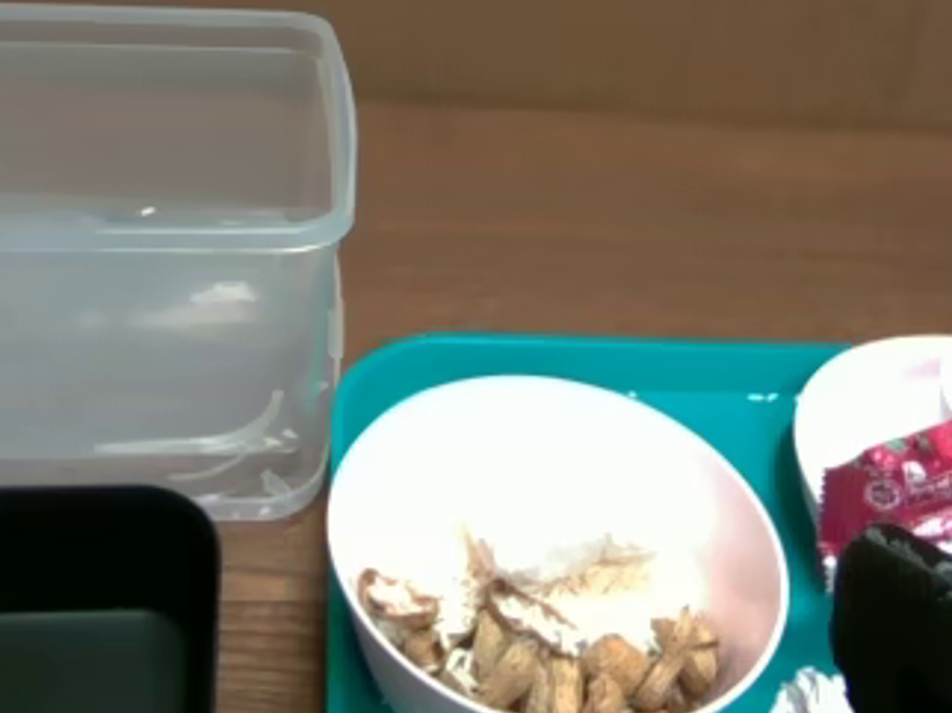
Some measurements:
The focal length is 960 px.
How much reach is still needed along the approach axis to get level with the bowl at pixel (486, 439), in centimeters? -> 17.3 cm forward.
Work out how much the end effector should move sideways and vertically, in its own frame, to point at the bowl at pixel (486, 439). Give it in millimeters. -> Aligning the claw with the bowl at pixel (486, 439) in the gripper frame takes 33 mm to the right and 124 mm down.
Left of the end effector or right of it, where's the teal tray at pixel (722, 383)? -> Right for the teal tray at pixel (722, 383).
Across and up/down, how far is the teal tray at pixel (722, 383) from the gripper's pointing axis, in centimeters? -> Move 13.5 cm to the right and 15.3 cm down.
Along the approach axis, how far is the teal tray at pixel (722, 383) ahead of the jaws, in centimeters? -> About 24.4 cm.
